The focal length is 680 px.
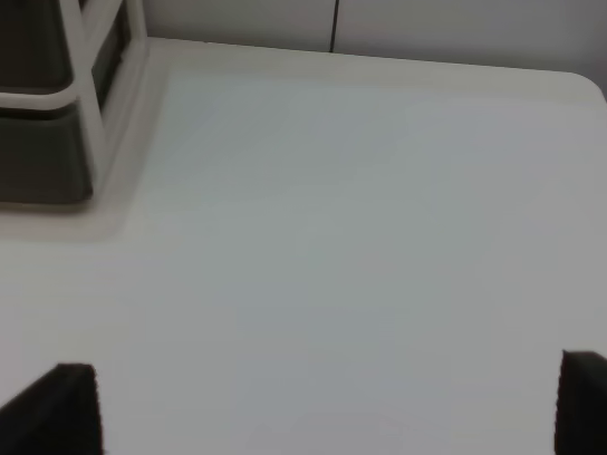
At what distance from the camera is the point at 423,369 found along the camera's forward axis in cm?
43.1

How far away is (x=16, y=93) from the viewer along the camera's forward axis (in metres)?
0.426

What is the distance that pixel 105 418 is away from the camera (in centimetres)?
39.1

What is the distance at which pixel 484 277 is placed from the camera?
0.486 metres

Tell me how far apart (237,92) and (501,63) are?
0.911ft

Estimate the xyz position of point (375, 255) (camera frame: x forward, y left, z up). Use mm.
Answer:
(490, -52, -21)

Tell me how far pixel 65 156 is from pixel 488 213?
314 mm

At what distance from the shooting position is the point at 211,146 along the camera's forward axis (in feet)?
1.815

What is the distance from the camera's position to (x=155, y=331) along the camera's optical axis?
1.417ft

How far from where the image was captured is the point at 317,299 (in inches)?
18.11

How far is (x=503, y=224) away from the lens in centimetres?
52.4

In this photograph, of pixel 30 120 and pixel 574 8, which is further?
pixel 574 8

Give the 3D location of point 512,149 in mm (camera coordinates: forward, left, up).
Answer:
(585, -180, 67)

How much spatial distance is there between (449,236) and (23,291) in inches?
11.76

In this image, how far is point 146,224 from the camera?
0.492 metres

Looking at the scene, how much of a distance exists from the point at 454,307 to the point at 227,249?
163 mm

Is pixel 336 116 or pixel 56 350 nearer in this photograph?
pixel 56 350

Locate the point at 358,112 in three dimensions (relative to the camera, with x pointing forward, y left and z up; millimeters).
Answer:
(603, -49, 103)

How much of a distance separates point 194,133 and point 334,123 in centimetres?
12.0

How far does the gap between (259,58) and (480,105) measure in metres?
0.211

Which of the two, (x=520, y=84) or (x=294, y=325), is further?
(x=520, y=84)
